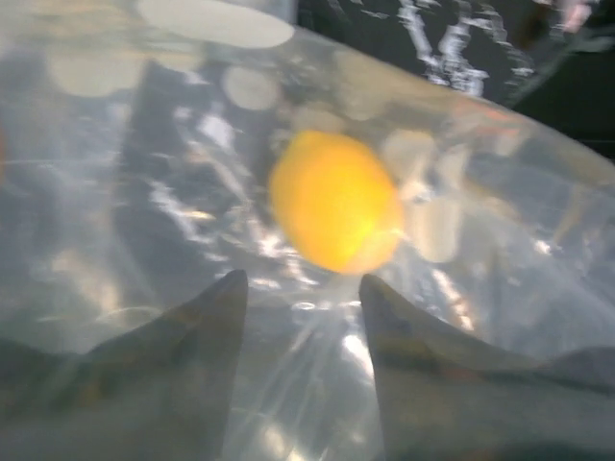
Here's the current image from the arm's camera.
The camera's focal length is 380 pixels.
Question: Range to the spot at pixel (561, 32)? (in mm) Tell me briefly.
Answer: Depth: 289 mm.

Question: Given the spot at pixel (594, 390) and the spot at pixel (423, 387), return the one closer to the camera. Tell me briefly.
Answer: the spot at pixel (594, 390)

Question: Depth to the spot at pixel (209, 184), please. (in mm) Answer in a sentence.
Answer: I'd say 215 mm.

